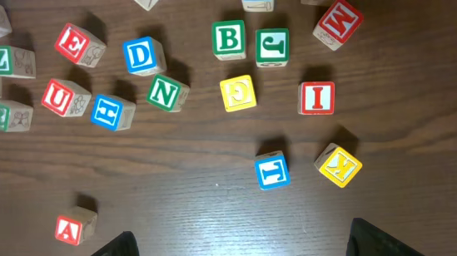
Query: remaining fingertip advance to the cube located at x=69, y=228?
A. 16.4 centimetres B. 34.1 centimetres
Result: A.
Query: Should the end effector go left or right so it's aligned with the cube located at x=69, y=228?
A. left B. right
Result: A.
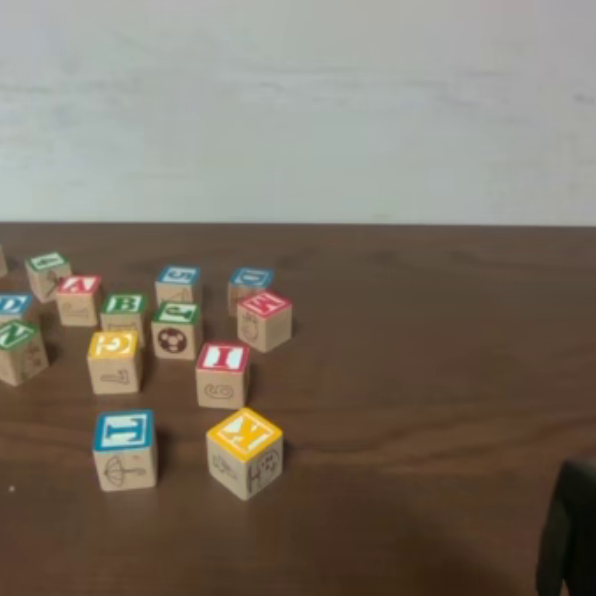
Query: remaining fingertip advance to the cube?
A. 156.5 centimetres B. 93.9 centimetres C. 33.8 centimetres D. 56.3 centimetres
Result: C.
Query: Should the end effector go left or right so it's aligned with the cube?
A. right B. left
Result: B.
